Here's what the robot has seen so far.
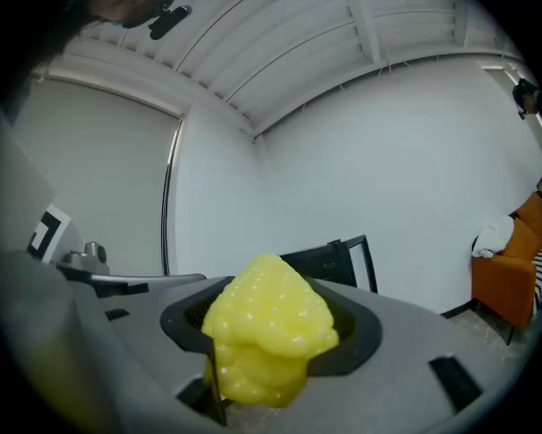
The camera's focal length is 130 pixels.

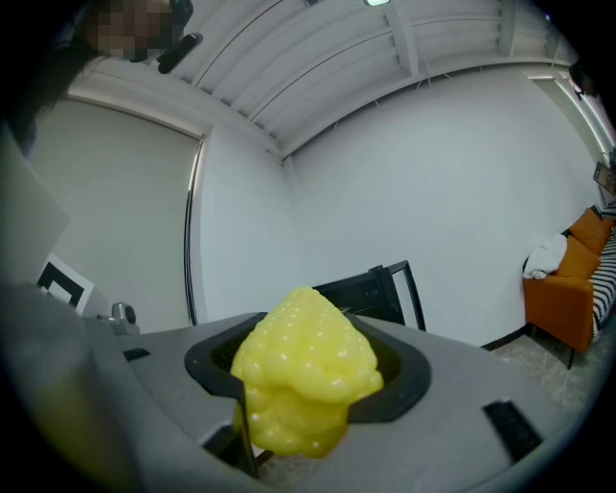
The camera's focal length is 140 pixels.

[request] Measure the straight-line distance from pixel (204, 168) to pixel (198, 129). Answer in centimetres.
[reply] 70.1 centimeters
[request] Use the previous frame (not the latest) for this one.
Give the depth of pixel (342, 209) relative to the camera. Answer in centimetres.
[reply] 109.9 centimeters
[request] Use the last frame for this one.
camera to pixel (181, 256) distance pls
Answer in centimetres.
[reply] 76.9 centimeters
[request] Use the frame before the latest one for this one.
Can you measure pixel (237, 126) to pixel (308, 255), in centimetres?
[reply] 184.0 centimeters
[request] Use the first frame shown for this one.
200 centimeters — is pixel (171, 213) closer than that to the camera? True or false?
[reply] true
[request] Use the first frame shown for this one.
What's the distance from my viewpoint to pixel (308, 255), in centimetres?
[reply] 59.8 centimeters
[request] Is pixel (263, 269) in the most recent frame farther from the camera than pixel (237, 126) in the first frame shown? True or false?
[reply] false
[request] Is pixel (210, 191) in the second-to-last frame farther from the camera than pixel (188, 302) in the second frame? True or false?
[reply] true
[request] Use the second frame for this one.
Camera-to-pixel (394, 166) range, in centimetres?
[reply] 110.7 centimeters
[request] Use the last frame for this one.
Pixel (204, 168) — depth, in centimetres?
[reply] 84.3 centimeters
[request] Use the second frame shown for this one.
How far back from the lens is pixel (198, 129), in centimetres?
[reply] 100.5 centimeters
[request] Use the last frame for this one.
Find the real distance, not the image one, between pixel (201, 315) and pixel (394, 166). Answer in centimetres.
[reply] 178.7 centimeters
